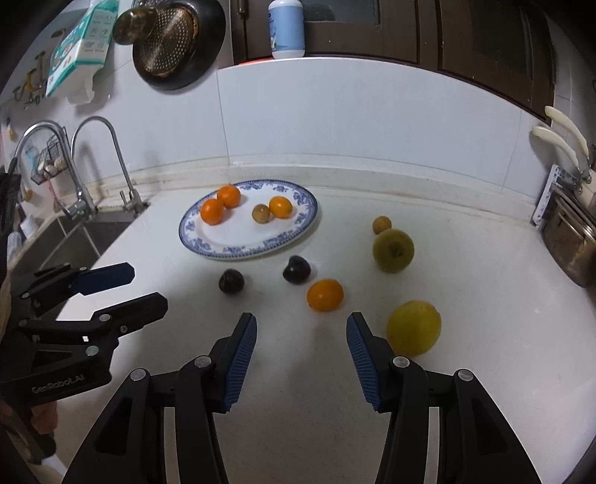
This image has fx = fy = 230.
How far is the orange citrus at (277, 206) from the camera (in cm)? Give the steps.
True size ≈ 3.6 cm
Endpoints: (268, 204), (292, 209)
Size in the image = √((292 - 268)² + (209 - 204)²) = 25 px
Depth = focal length × true size / size in the image = 230 × 3.6 / 25 = 33.1 cm
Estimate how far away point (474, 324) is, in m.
0.187
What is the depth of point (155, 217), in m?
0.372
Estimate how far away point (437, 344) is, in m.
0.179
